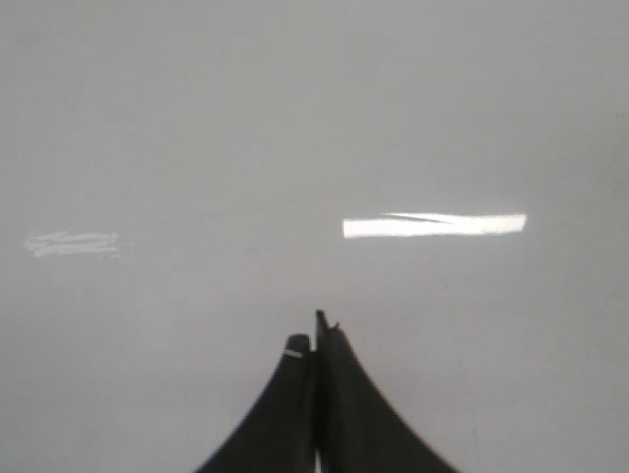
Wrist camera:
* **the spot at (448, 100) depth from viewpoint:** 43.0 cm
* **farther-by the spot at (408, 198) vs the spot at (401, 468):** 36.2 cm
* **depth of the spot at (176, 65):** 46.7 cm
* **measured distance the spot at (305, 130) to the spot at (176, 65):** 12.9 cm
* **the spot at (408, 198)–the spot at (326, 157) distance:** 7.5 cm
